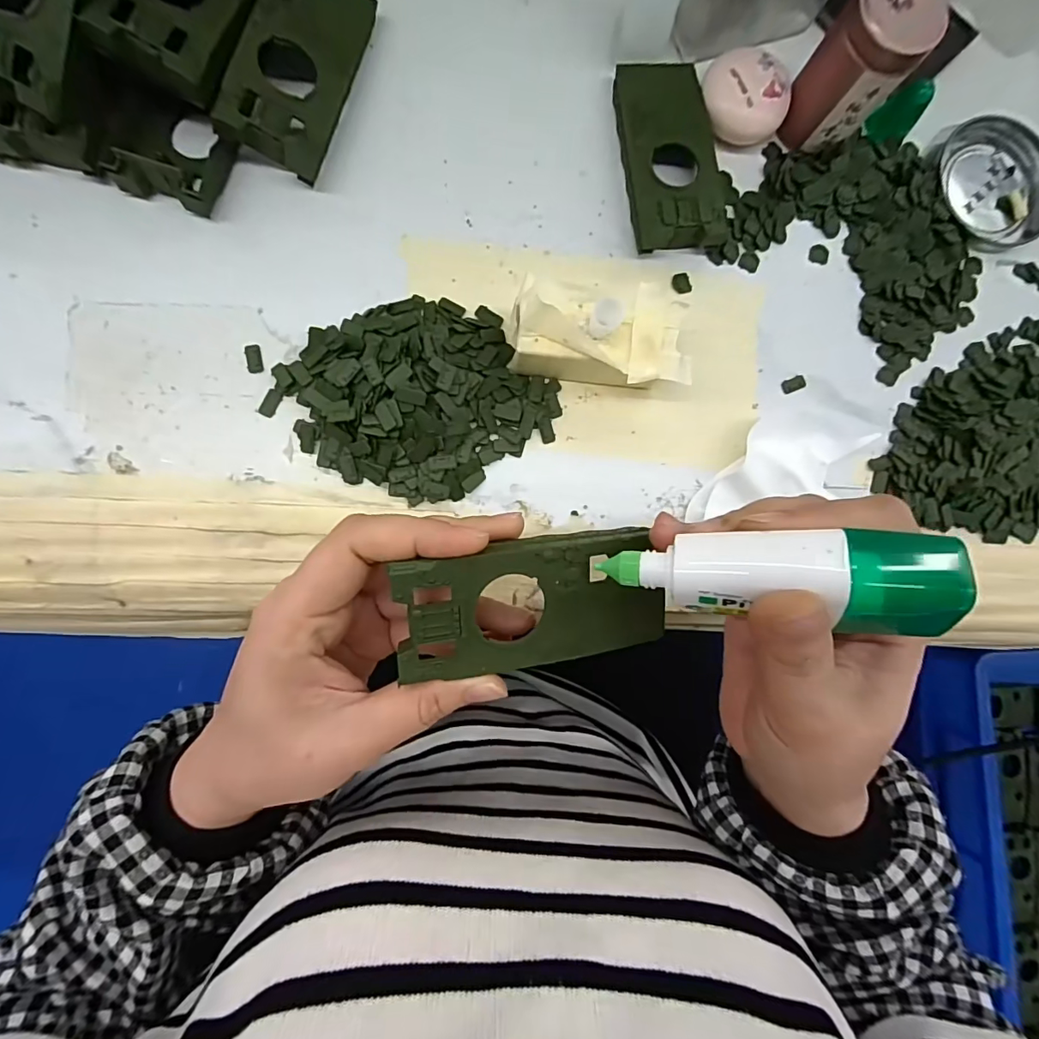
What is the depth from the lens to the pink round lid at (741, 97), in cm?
27.1
